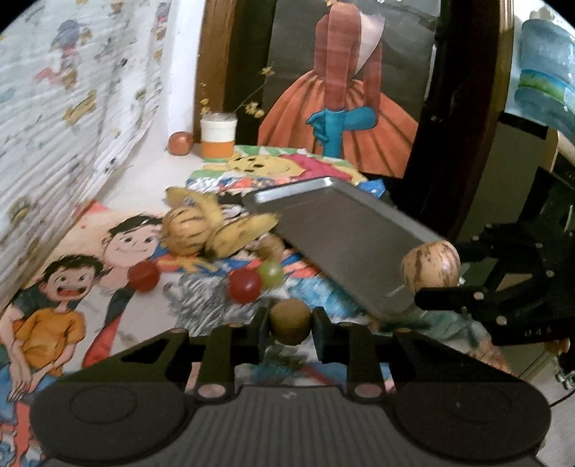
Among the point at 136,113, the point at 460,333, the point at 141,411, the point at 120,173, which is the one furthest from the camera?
the point at 120,173

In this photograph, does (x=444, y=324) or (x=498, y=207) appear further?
(x=498, y=207)

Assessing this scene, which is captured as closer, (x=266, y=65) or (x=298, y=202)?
(x=298, y=202)

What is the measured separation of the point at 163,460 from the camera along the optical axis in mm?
34

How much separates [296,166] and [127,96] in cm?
39.3

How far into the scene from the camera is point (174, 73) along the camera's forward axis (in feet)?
1.71

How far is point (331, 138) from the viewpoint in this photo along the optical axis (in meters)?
0.89

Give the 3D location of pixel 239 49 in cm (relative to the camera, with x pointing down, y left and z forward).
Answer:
(-63.4, 16.1, 65.9)

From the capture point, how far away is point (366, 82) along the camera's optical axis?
2.533ft

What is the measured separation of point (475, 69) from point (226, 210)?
1020 millimetres

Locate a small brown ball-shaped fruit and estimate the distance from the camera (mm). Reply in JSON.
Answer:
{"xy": [289, 322], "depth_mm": 134}

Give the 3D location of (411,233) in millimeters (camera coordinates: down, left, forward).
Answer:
(-24, -183, 372)

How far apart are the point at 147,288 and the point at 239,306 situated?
86 millimetres

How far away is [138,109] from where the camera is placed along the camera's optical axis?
1.143 ft

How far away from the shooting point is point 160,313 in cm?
19.9

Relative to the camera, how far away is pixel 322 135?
2.879 feet

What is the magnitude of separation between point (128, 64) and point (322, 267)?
0.43 meters

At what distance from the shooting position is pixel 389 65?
2.410 feet
